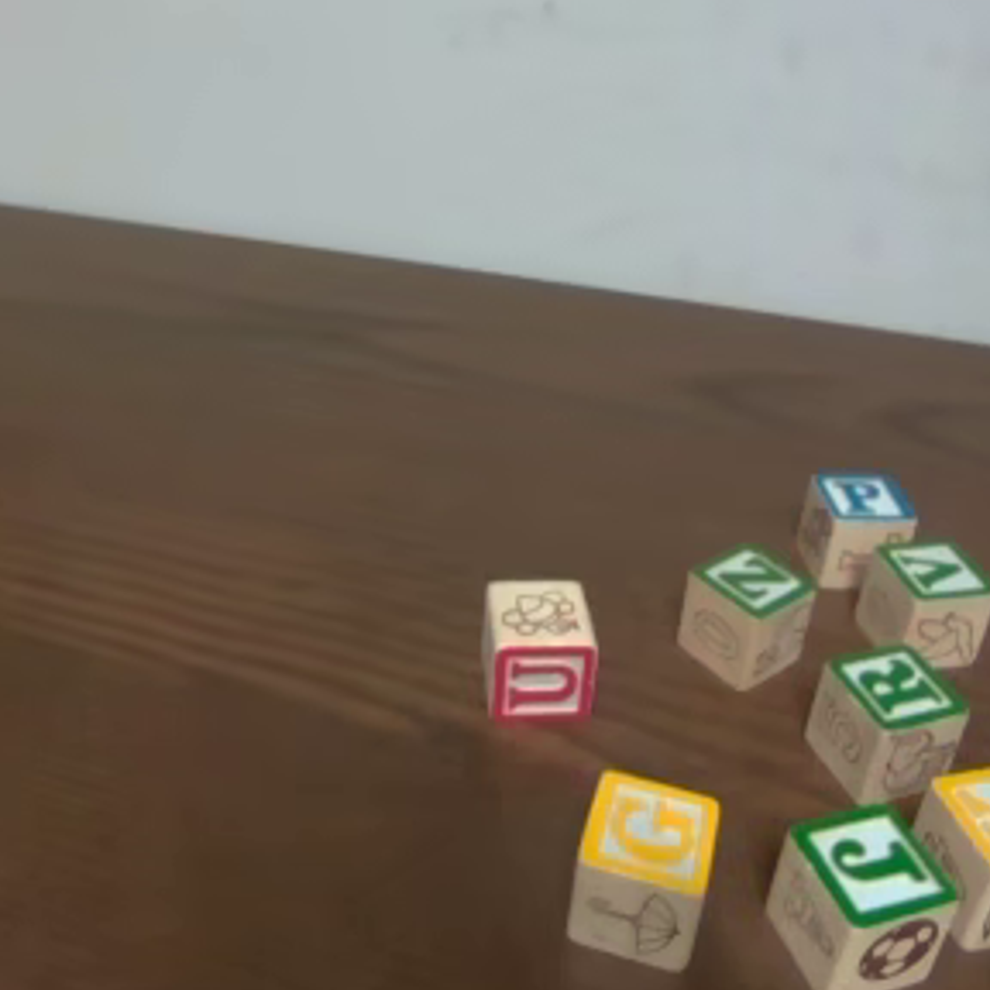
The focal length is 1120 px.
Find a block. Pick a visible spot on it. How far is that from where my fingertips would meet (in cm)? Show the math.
Where the fingertips would meet: pixel (456, 843), depth: about 9.5 cm
Block: pixel (654, 823), depth: about 26.8 cm
Forward = object depth - fingertip depth = 26.8 - 9.5 = 17.3 cm
Right of the fingertips: about 4.6 cm
Down from the fingertips: about 5.7 cm
Straight-line distance = sqrt(forward^2 + right^2 + down^2) = sqrt(17.3^2 + 4.6^2 + 5.7^2) = 18.8 cm
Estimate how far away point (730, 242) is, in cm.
59.8
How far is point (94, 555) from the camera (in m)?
0.40
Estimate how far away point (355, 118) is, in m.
0.62
